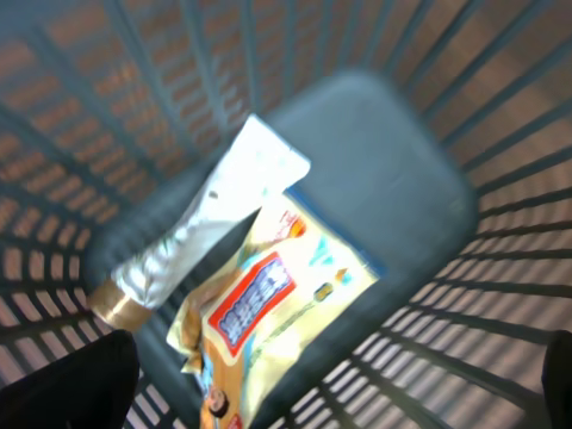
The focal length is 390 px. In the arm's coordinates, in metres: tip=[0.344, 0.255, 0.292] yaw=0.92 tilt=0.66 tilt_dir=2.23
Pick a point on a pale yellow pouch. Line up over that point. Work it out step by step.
Pale yellow pouch: at (256, 311)
Spot straight below the gripper: (277, 302)
Error right in the picture ≈ -0.017 m
Error up in the picture ≈ -0.007 m
Picture right, in the arm's axes = (cos(yaw), sin(yaw)) = (cos(0.92), sin(0.92)) = (0.606, 0.796)
Picture up, in the arm's axes = (-sin(yaw), cos(yaw)) = (-0.796, 0.606)
Move = error right × picture right + error up × picture up = -0.017 × (0.606, 0.796) + (-0.007) × (-0.796, 0.606) = (-0.005, -0.018) m
Target = tip + move = (0.344, 0.255) + (-0.005, -0.018) = (0.339, 0.237) m
Length of the move = √((-0.005)² + (-0.018)²) = 0.019 m
Lined up to begin with (within 0.02 m)? 0.019 < 0.02, so yes
